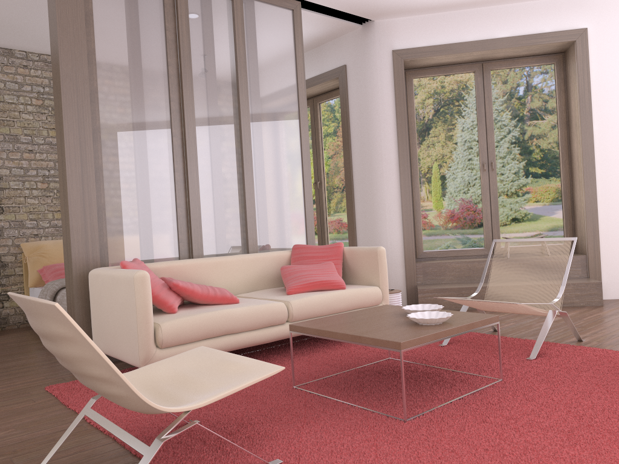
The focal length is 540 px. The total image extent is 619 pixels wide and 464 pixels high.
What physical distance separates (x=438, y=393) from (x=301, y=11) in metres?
4.03

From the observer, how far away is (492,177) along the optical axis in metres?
6.20

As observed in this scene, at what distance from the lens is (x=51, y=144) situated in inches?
255

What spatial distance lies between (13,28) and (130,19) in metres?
2.18

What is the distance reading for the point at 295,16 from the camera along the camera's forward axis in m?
5.32

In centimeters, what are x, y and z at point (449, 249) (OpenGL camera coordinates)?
(165, -20, -631)

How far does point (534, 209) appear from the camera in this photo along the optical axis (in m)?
6.15

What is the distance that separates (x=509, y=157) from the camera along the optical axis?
6183mm

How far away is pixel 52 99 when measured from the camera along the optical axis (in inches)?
256

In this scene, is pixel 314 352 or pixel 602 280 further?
pixel 602 280

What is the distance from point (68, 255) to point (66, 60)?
1428 millimetres

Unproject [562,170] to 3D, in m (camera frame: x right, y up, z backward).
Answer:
(2.87, 0.70, -6.07)

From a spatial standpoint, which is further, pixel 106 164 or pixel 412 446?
pixel 106 164

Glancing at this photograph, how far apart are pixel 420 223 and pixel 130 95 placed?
3.56m

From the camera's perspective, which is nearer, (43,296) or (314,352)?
(314,352)

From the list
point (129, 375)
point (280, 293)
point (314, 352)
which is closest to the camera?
point (129, 375)

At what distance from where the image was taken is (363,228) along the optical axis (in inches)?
250

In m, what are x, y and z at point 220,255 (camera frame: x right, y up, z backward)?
(-0.79, -0.21, -4.75)

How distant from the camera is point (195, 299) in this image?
12.2 ft

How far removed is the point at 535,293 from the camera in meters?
4.02

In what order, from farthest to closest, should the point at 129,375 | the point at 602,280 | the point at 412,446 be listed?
1. the point at 602,280
2. the point at 129,375
3. the point at 412,446

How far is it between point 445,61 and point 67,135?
4196mm

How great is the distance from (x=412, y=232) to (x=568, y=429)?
149 inches
